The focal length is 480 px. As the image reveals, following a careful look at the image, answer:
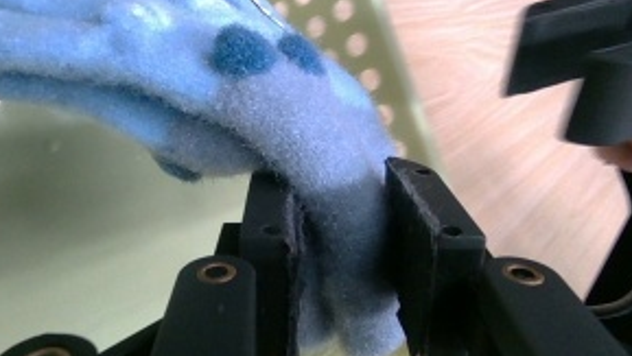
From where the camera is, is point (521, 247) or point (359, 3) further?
point (521, 247)

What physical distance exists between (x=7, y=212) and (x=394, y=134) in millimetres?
141

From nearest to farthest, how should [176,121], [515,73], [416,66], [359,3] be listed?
[176,121] < [515,73] < [359,3] < [416,66]

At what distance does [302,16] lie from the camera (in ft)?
0.663

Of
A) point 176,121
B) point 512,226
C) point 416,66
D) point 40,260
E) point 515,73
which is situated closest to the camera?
point 176,121

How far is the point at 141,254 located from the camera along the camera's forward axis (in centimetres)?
18.2

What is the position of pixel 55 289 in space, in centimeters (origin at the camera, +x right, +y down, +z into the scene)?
(-8.9, 3.8, 16.0)

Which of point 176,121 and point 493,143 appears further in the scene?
point 493,143

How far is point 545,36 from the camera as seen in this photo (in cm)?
13.0

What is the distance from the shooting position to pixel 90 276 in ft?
0.551

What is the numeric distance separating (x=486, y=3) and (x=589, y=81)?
15.58 inches

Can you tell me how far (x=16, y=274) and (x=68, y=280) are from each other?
1.7cm

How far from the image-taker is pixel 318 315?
99mm

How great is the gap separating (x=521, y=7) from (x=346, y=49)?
1.356 ft

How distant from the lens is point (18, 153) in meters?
0.160

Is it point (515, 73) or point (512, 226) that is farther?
point (512, 226)

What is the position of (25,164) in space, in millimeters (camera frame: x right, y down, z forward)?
(-101, -5, 161)

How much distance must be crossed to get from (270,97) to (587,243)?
0.508m

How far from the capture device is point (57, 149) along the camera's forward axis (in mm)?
169

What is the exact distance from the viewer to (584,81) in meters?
0.111

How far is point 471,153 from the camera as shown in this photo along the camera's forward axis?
14.79 inches

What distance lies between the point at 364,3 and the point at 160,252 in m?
0.126

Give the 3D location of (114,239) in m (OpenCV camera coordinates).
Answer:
(-0.076, 0.023, 0.176)
